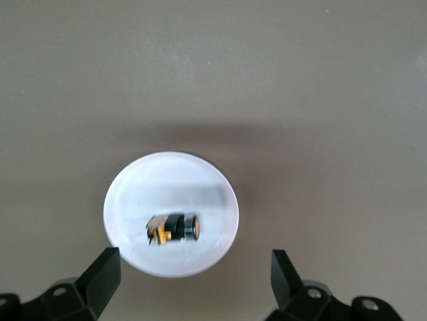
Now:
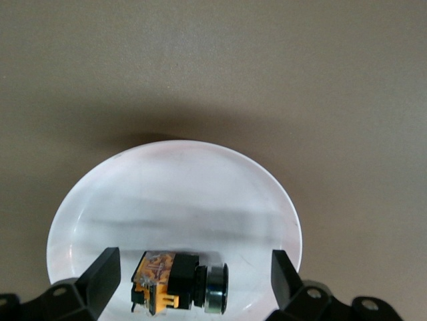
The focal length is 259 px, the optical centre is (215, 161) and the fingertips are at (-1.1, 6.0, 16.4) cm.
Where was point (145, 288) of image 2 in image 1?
[153, 230]
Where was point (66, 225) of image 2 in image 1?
[111, 203]
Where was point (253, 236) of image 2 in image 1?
[213, 201]
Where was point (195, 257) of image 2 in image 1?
[180, 214]
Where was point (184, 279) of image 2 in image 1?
[172, 224]
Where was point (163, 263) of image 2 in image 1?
[162, 218]
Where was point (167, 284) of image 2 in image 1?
[164, 227]
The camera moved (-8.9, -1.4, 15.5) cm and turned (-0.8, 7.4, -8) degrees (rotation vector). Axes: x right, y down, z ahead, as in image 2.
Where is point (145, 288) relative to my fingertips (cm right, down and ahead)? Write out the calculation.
Same point in image 1: (153, 230)
Lens distortion: small
Corrected for the turn = (153, 230) rotated by (0.8, -7.4, 8) degrees = (107, 217)
Parallax in y = 217 - 288 = -71 px
Pixels from centre = 217 - 161 = 56 px
Depth = (focal length × move down - pixels from centre × move ahead) / parallax = (259 × (-1.4) - 56 × 15.5) / (-71) = (-362.6 - 868) / (-71) = -1230.6 / (-71) = 17.3 cm
Right of the camera = (x - centre x) × depth / focal length = (145 - 215) × 17.3 / 259 = -4.7 cm
Down from the camera = (y - centre y) × depth / focal length = (288 - 161) × 17.3 / 259 = 8.5 cm
From the fingertips = (right, down, depth) - fingertips = (-4.7, 8.5, 17.3) - (-1.1, 6.0, 16.4) = (-3.6, 2.5, 0.9) cm
Would the fingertips close on that exact spot? no
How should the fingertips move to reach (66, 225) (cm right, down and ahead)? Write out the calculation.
Same point in image 1: (111, 203)
Lens distortion: small
Corrected for the turn = (111, 203) rotated by (0.8, -7.4, 8) degrees = (65, 184)
Parallax in y = 184 - 225 = -41 px
Pixels from centre = 184 - 161 = 23 px
Depth = (focal length × move down - pixels from centre × move ahead) / parallax = (259 × (-1.4) - 23 × 15.5) / (-41) = (-362.6 - 356.5) / (-41) = -719.1 / (-41) = 17.5 cm
Right of the camera = (x - centre x) × depth / focal length = (66 - 215) × 17.5 / 259 = -10.1 cm
Down from the camera = (y - centre y) × depth / focal length = (225 - 161) × 17.5 / 259 = 4.3 cm
From the fingertips = (right, down, depth) - fingertips = (-10.1, 4.3, 17.5) - (-1.1, 6.0, 16.4) = (-9.0, -1.7, 1.1) cm
Would the fingertips close on that exact spot? no
